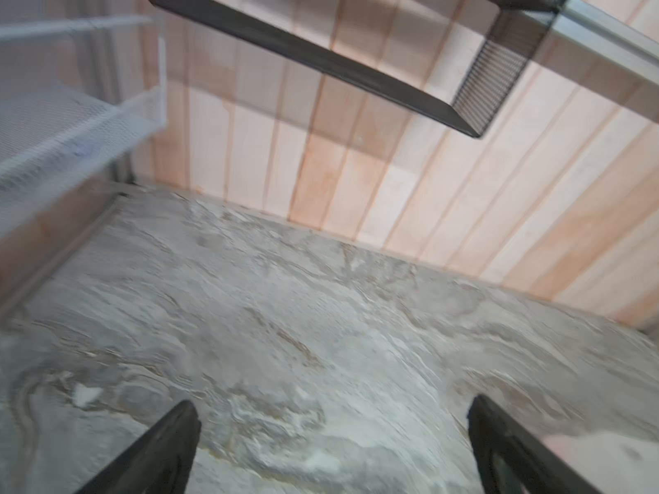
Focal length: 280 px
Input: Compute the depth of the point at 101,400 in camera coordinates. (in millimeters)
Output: approx. 251 mm
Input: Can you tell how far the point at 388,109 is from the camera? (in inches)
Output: approx. 16.8 in
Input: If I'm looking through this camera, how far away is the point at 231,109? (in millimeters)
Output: approx. 432 mm
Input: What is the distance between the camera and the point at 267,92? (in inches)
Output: approx. 16.5 in
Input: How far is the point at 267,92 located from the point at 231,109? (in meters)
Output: approx. 0.063 m
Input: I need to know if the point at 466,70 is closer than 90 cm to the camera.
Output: yes
